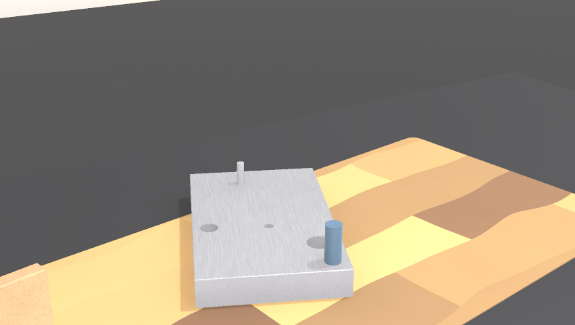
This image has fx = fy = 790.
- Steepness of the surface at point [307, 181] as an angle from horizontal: 0 degrees
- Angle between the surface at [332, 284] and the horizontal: 90 degrees
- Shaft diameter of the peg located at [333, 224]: 1.2 cm
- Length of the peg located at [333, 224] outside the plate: 2.8 cm
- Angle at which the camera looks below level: 23 degrees
